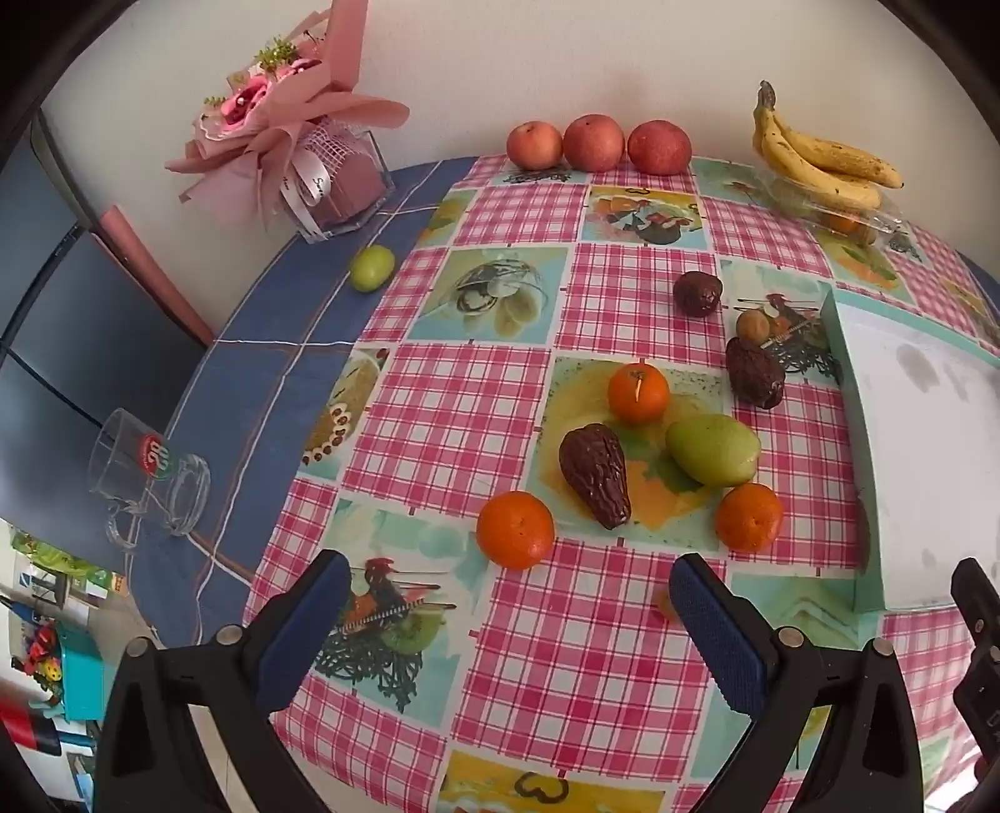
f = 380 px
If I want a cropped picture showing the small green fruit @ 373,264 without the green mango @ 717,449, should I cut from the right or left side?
right
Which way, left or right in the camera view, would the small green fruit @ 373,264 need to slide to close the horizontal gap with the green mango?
right
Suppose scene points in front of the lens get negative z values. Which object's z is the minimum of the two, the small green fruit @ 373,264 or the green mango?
the small green fruit
